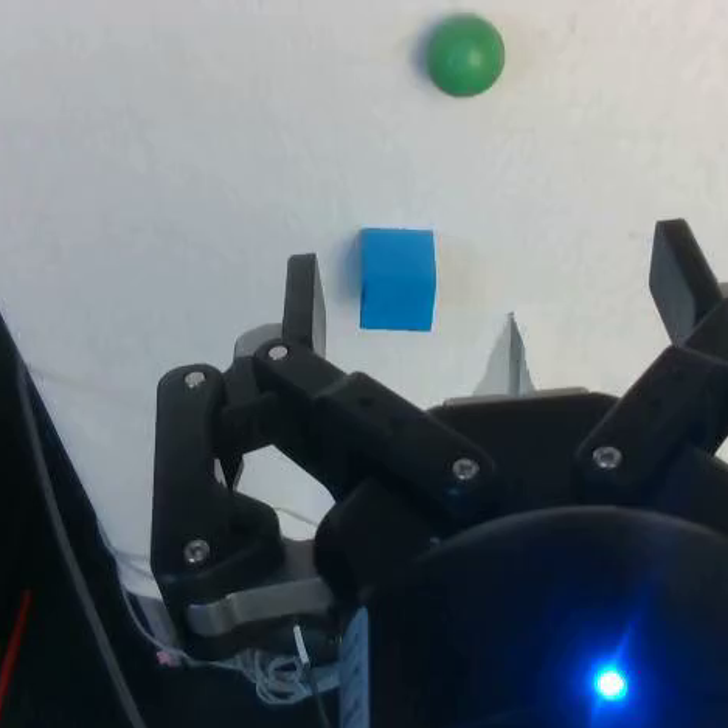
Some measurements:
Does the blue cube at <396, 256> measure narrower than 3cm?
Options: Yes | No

No

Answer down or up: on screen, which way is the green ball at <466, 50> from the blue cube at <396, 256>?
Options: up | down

up

